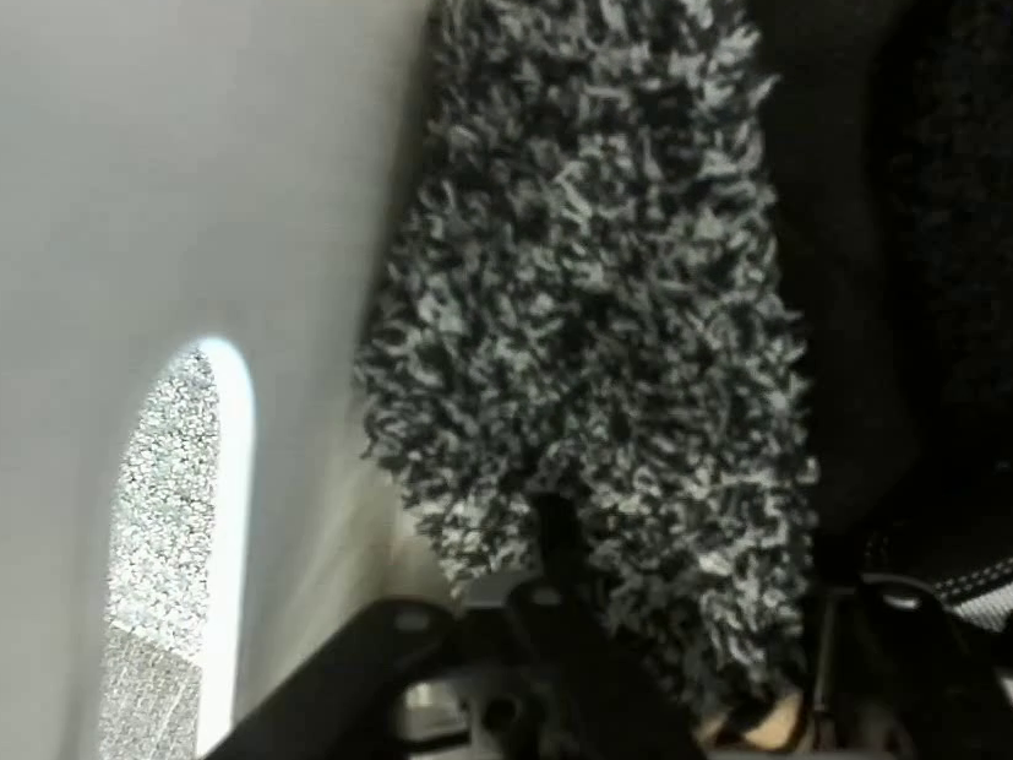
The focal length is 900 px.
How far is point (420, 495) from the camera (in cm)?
14.3
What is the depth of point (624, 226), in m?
0.126
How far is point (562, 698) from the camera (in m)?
0.098
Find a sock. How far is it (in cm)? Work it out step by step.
Pixel: (599, 256)
Edges: (357, 354), (802, 354)
Apparent size = 802 - 357 = 445 px
Real size ≈ 6.6 cm
Distance from the camera = focal length × real size / apparent size = 900 × 6.6 / 445 = 13.3 cm
